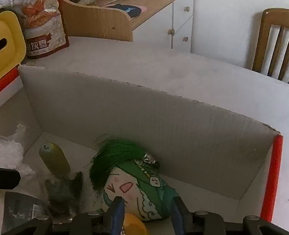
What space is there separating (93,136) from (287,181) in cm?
23.2

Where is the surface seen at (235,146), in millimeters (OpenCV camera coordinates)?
(71, 21, 172)

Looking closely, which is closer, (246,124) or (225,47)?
(246,124)

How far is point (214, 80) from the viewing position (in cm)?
36.9

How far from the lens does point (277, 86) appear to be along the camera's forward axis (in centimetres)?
35.6

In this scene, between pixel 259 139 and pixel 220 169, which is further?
pixel 220 169

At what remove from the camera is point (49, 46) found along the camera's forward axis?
45.7 cm

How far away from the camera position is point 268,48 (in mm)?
811

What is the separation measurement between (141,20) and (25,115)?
0.371 metres

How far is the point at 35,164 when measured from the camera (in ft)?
0.859

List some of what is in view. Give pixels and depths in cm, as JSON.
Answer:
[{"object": "green-haired plush doll", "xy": [137, 188], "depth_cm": 19.2}]

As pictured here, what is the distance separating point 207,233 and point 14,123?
0.249m

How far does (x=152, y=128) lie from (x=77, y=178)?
102 millimetres

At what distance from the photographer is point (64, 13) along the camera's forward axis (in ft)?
1.651

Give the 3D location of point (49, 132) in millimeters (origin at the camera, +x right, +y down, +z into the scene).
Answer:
(-126, 18, 293)

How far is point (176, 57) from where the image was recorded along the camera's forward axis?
1.391ft

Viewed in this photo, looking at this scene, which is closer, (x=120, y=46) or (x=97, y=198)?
(x=97, y=198)

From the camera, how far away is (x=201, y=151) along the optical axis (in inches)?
7.66
